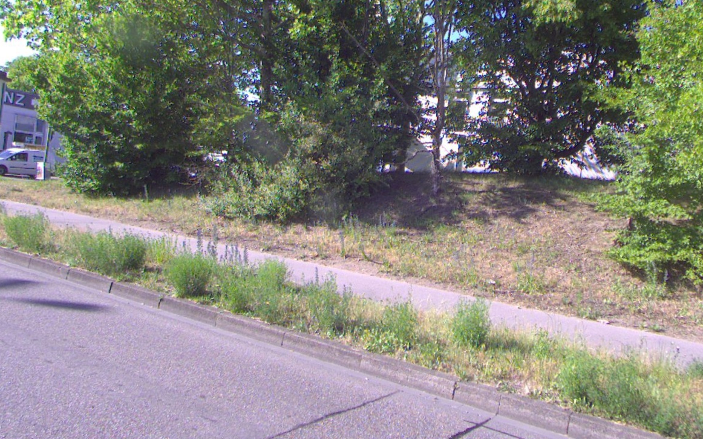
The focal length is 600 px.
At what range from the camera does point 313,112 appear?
1454 centimetres

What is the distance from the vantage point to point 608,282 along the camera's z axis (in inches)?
385

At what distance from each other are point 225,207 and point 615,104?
930 centimetres

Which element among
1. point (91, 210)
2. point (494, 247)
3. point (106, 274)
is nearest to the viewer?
point (106, 274)

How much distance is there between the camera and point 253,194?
14581 mm

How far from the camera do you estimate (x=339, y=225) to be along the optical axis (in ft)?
44.3

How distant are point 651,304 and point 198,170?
11.5m

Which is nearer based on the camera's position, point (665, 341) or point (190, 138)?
point (665, 341)

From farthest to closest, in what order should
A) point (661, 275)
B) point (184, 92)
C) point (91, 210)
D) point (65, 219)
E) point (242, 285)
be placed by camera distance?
point (184, 92)
point (91, 210)
point (65, 219)
point (661, 275)
point (242, 285)

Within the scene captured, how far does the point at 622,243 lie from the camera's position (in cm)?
1050

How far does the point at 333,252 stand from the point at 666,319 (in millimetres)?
6131

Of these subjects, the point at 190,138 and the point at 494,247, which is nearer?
the point at 494,247

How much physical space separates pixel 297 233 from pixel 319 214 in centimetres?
100

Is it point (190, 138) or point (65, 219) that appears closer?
point (65, 219)

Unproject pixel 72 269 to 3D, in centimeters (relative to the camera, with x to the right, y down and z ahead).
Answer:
(-396, 68, 886)

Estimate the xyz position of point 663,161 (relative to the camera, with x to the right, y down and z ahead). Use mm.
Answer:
(5530, -1000, 10195)

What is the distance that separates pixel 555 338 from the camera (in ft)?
20.9

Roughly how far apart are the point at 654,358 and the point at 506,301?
3.64m

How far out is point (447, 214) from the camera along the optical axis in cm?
1335

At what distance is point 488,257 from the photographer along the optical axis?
36.6 ft

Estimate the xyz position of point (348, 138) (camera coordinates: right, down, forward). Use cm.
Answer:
(-7, -196, 1507)

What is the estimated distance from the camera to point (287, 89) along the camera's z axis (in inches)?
645

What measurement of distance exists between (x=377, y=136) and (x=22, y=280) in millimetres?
8899
